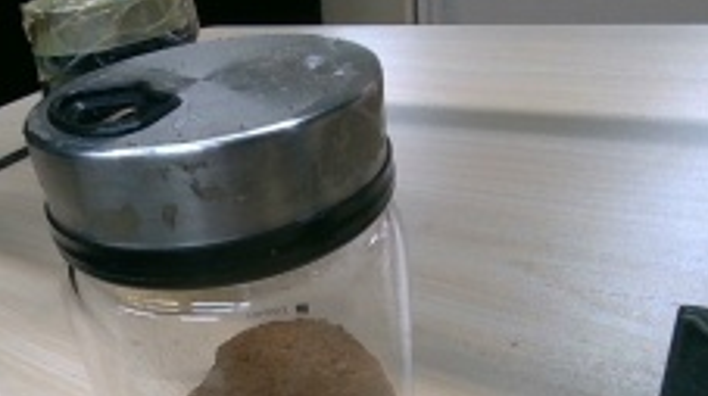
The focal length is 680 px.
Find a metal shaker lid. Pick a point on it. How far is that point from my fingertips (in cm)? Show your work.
Where the fingertips would meet: pixel (311, 316), depth ≈ 11.2 cm
Metal shaker lid: pixel (210, 154), depth ≈ 8.3 cm
Ahead = object depth − fingertip depth = 8.3 − 11.2 = -2.9 cm
Right of the fingertips ≈ -1.5 cm
Down from the fingertips ≈ -2.1 cm
Distance = √(ahead² + right² + down²) = √((-2.9)² + (-1.5)² + (-2.1)²) = 3.9 cm
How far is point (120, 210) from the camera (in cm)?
8.8
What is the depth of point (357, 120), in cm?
9.0
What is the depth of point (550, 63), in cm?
43.2
